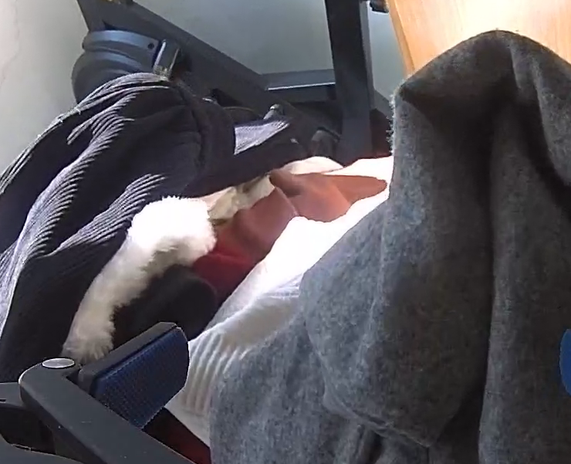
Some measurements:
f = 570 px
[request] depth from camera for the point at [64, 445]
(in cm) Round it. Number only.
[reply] 8
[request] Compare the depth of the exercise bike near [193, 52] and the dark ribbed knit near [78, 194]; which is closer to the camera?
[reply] dark ribbed knit
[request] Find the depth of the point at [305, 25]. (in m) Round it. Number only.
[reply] 1.33
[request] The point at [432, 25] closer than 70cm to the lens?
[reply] yes
